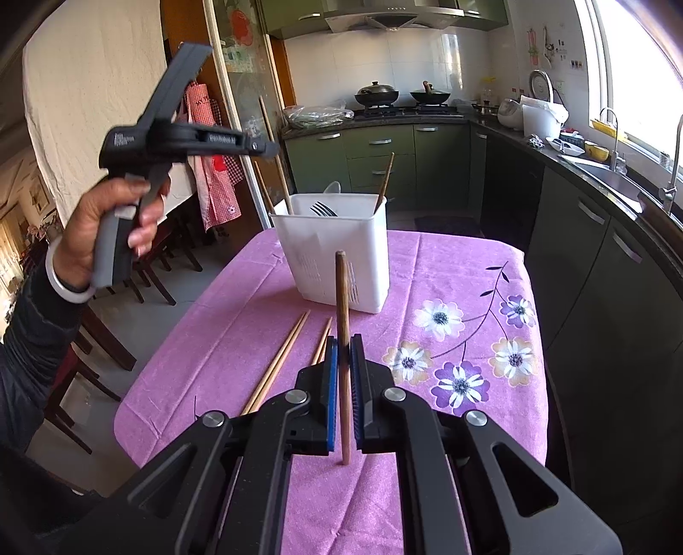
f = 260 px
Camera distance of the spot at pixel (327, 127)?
Close to 152.0 centimeters.

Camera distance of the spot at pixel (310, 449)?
Close to 6.6 centimeters.

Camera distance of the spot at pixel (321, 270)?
Close to 35.3 centimeters.

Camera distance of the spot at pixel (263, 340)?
Close to 37.0 centimeters.

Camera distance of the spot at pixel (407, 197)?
Close to 180.0 centimeters.

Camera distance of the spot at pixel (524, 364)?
Close to 25.9 centimeters.

